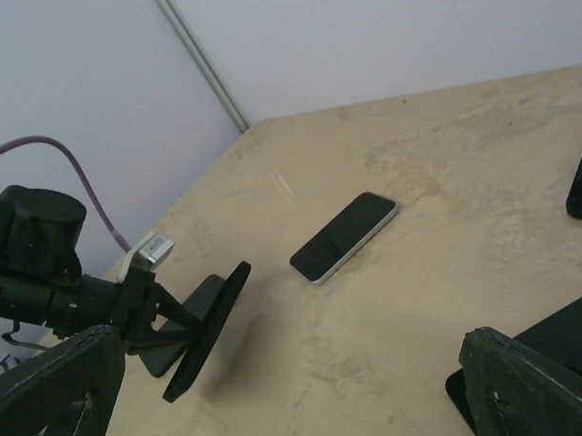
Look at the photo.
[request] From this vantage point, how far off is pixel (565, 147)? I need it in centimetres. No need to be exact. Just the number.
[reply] 41
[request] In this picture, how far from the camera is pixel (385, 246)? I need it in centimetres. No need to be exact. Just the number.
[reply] 43
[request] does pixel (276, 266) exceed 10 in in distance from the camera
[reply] Yep.
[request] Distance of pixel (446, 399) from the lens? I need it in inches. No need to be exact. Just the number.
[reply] 11
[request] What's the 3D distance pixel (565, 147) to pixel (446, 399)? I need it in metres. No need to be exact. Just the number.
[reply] 0.31
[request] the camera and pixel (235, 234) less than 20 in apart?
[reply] Nope.
